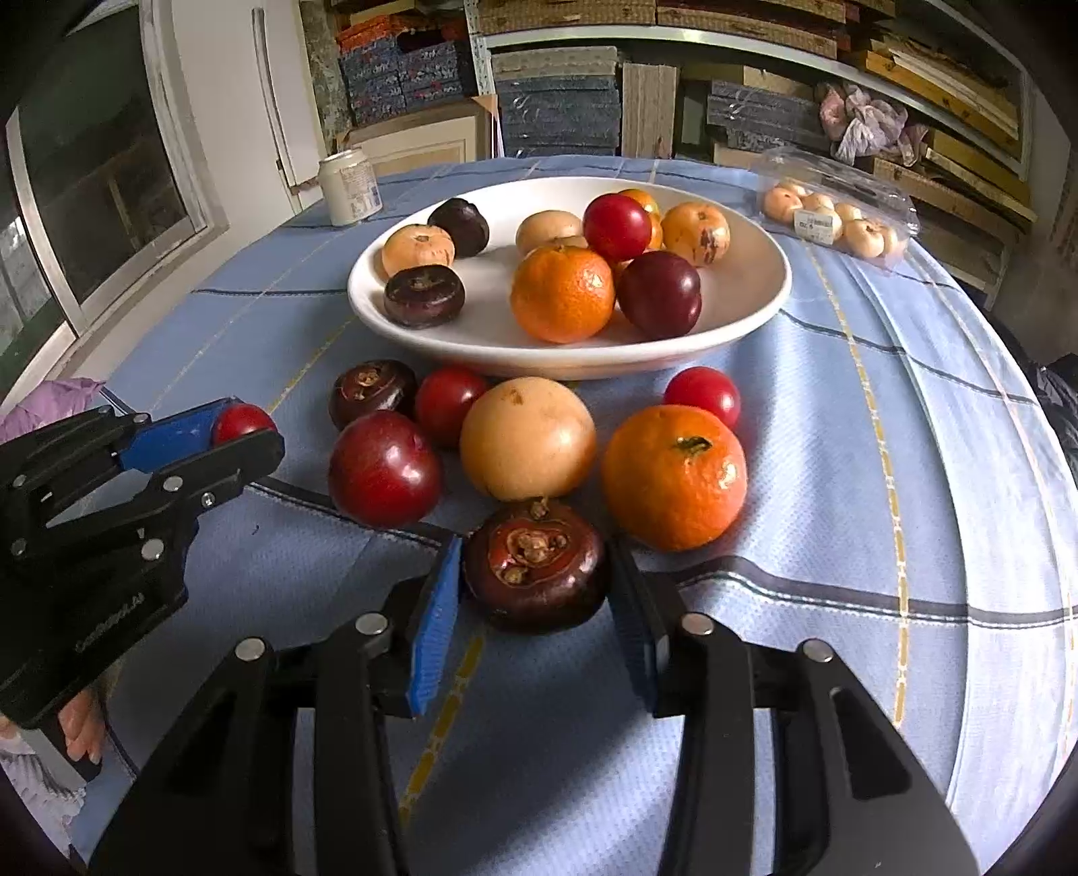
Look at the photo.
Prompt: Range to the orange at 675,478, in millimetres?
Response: about 106 mm

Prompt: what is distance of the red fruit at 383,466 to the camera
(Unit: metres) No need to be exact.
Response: about 0.12 m

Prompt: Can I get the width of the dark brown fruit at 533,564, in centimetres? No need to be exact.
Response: about 4 cm

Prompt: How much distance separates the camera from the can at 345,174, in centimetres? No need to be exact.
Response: about 35 cm

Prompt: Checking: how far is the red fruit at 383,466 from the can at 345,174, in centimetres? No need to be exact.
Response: about 42 cm

